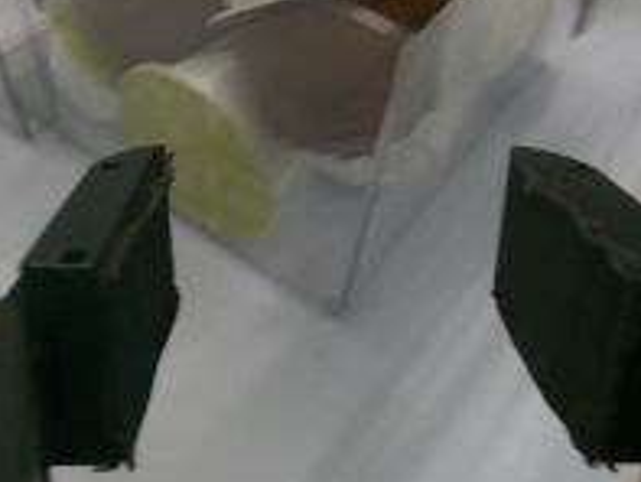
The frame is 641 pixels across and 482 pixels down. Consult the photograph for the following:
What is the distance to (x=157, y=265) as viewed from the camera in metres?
0.10

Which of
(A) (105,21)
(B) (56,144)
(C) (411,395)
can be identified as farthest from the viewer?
(B) (56,144)

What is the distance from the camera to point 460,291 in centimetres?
20.2

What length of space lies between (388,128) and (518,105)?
0.14 m

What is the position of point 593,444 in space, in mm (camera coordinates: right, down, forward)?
(31, 23, 83)

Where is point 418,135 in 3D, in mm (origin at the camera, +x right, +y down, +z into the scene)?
(20, -22, 150)

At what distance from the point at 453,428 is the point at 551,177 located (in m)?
0.10

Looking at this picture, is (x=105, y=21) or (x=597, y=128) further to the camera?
(x=597, y=128)

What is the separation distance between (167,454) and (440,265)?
91 mm

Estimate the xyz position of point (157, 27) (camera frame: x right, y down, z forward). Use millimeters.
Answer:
(-35, -46, 149)

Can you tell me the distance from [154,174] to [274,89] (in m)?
0.05

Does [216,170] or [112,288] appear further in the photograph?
[216,170]

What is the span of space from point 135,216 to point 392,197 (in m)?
0.08

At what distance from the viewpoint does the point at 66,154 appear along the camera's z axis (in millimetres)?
225

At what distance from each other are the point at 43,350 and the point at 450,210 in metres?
0.16

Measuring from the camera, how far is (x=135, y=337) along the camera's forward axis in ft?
0.29

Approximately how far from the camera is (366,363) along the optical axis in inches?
7.39

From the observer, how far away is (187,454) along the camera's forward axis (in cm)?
17.1

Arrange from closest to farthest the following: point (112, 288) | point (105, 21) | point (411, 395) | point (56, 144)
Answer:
point (112, 288)
point (105, 21)
point (411, 395)
point (56, 144)

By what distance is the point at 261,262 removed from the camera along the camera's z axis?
0.20 m

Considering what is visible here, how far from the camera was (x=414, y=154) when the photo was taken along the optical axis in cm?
15.6

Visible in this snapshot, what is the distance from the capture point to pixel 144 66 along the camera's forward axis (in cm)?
16.3

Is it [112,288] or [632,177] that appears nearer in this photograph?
[112,288]
